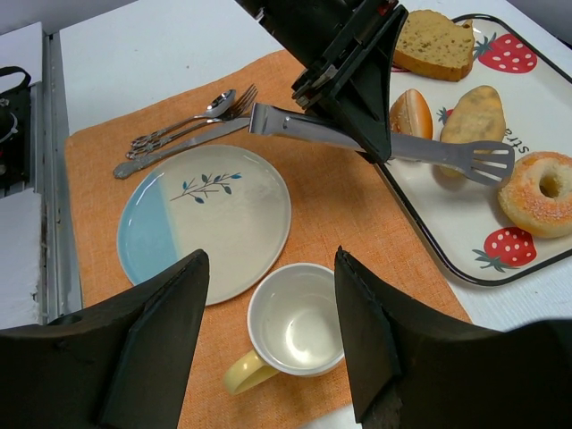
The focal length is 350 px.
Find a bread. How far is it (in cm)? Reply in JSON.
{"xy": [433, 48], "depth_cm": 46.2}
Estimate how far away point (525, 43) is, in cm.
46.8
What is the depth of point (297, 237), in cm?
39.0
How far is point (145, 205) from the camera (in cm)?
43.3
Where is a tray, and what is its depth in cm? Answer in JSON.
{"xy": [458, 214], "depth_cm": 37.8}
